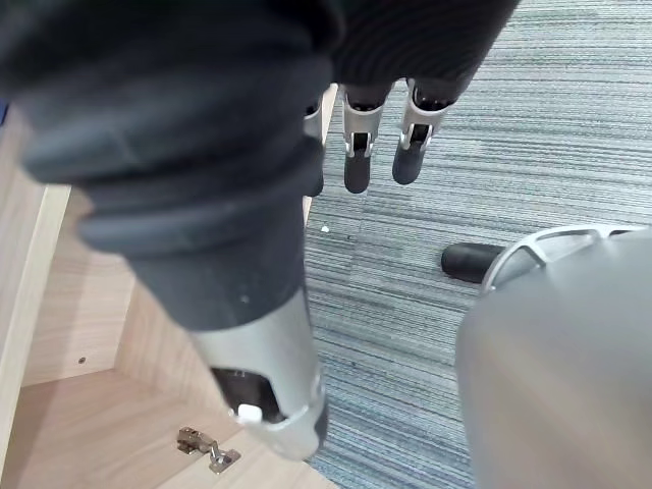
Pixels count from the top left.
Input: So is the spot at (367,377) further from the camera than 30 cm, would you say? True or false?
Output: True
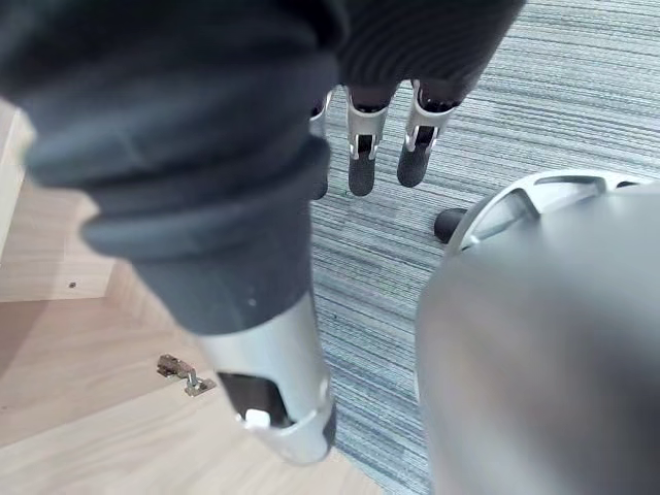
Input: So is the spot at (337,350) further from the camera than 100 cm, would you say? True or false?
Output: False
